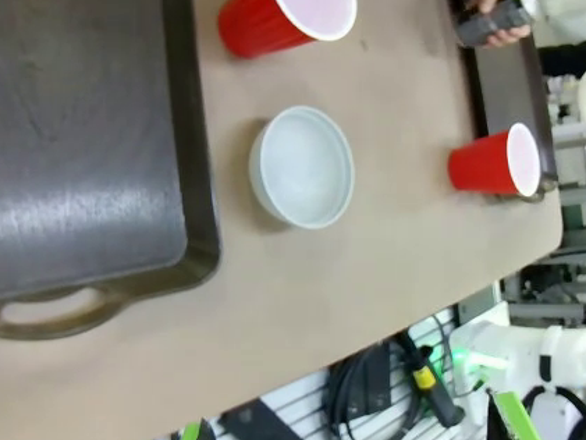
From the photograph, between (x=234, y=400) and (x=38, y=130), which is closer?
(x=38, y=130)

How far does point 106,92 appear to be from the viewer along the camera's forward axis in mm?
401

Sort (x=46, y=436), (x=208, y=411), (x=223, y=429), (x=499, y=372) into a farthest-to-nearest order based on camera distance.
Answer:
(x=499, y=372) > (x=223, y=429) > (x=208, y=411) > (x=46, y=436)

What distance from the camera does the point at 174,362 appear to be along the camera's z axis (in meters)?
0.43

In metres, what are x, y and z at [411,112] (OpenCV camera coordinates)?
(0.165, -0.152, 0.685)

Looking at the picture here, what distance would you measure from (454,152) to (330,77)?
25.5 centimetres

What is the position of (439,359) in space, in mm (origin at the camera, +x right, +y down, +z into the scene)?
(302, 291, 992)

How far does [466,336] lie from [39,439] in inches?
37.87

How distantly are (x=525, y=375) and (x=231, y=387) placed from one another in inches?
35.48

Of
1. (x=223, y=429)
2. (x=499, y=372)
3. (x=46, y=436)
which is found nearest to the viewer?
(x=46, y=436)

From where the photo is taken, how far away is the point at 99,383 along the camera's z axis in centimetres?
38.1

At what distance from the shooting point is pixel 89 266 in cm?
38.5

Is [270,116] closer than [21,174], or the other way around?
[21,174]

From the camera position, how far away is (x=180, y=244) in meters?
0.45

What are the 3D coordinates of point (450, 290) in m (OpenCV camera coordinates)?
(0.241, 0.108, 0.745)

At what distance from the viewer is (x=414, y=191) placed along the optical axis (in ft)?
2.25

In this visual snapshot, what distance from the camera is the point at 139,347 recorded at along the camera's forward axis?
1.348 ft

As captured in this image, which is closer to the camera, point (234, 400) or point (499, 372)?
point (234, 400)

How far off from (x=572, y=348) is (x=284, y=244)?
0.88 meters

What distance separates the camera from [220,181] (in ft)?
1.55

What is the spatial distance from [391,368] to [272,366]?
18.56 inches

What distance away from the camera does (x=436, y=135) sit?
0.73 metres

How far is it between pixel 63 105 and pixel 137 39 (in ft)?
0.32
